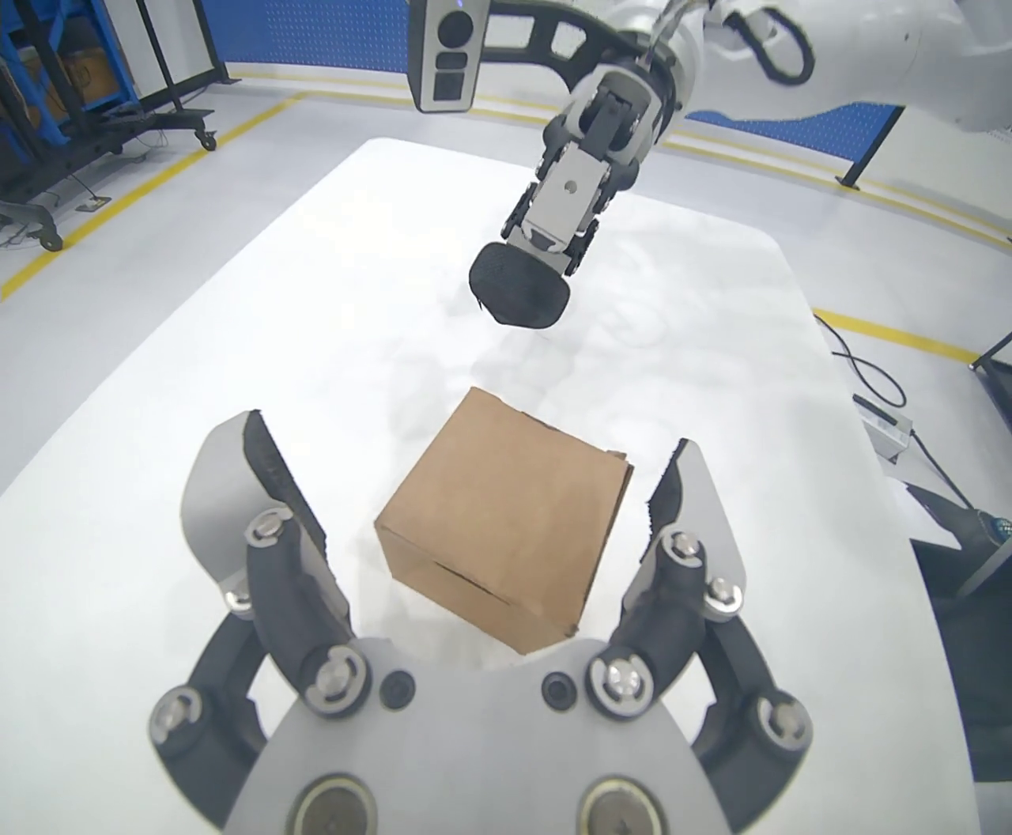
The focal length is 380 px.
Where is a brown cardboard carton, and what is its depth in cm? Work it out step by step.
Position in the image: (496, 526)
Edge pixels: (406, 477), (596, 566)
Apparent span = sqrt((596 - 406)^2 + (566 - 477)^2) = 210 px
True span: about 8.3 cm
Distance = focal length * true span / apparent span = 380 * 8.3 / 210 = 15.0 cm
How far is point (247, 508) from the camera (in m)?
0.08
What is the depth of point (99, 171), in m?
1.71
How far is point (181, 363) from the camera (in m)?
0.27
